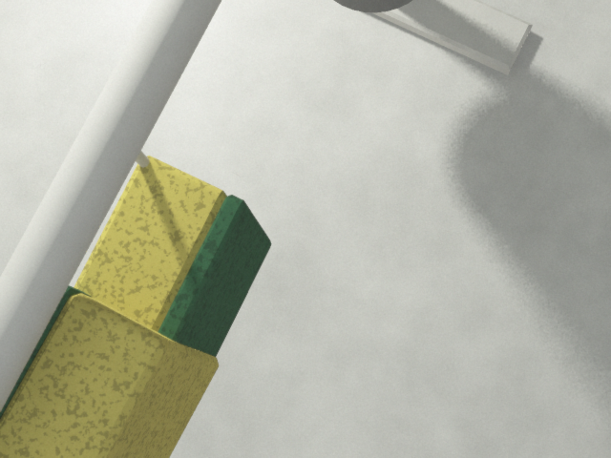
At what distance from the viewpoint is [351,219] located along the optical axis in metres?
0.592

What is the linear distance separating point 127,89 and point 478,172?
0.344 metres

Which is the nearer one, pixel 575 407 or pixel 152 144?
pixel 575 407

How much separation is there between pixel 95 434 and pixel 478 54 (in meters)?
0.376

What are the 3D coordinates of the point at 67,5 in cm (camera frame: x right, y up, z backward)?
(-14.0, 13.1, -62.3)

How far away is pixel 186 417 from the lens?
0.379 metres

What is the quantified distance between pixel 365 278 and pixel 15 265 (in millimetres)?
330

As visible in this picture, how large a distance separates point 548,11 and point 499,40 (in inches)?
1.49

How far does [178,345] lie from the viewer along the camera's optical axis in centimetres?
31.0

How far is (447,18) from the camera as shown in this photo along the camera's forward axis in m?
0.595

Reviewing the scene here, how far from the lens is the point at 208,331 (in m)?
0.357

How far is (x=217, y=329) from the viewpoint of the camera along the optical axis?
1.219 ft

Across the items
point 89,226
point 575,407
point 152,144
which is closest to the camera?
point 89,226

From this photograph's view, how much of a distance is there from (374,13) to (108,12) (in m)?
0.155

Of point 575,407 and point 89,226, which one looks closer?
point 89,226

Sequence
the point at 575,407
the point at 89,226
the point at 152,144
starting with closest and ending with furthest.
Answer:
the point at 89,226 < the point at 575,407 < the point at 152,144

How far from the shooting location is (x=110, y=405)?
0.935ft

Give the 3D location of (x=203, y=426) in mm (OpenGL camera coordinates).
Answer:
(-55, -108, -578)

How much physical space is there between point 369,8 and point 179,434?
0.212m

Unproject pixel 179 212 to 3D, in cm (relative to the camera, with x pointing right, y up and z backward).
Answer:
(-3.7, 0.5, -31.7)

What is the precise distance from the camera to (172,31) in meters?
0.281

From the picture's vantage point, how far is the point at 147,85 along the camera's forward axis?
0.918ft
